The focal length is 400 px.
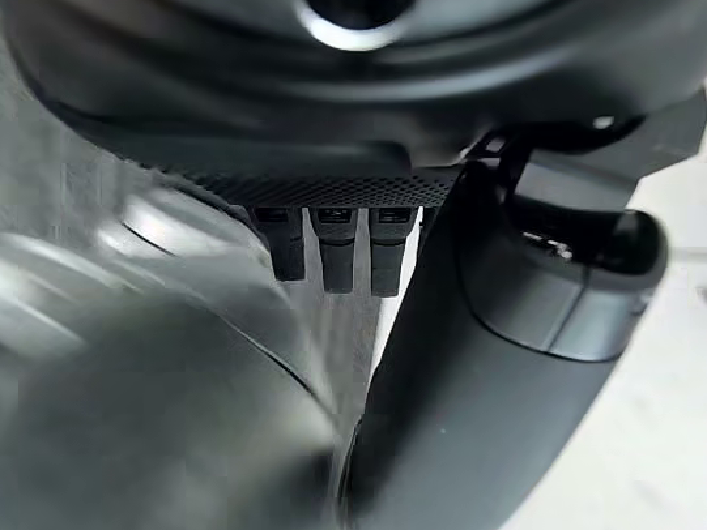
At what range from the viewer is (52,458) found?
85mm

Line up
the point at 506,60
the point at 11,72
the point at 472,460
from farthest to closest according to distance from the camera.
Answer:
the point at 11,72 → the point at 472,460 → the point at 506,60

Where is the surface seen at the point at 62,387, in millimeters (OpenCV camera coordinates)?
(-70, 30, 98)

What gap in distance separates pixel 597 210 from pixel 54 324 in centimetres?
13.2

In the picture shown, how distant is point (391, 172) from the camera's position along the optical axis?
7.1 centimetres

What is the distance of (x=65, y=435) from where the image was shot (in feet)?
0.29

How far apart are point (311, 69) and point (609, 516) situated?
38.1 cm

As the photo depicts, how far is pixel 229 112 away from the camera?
5.5 centimetres

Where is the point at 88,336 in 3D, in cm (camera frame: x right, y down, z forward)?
(-7.3, 2.0, 11.3)

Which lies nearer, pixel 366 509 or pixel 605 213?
pixel 605 213

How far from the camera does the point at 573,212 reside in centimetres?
5.9

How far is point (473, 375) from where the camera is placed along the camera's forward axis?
6.3cm

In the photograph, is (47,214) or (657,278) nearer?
(657,278)

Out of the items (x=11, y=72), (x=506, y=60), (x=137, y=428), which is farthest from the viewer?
(x=11, y=72)

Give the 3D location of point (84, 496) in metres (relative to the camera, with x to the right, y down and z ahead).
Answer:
(-0.055, 0.048, 0.082)

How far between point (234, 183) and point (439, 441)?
0.07 m

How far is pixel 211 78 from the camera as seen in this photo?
0.05 m

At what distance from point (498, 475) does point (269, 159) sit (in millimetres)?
71

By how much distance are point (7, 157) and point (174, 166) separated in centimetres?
53.6

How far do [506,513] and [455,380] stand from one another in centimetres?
3.8

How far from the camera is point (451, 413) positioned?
0.07 m

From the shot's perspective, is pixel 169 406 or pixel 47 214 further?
pixel 47 214

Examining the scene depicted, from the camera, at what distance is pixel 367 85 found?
50 millimetres
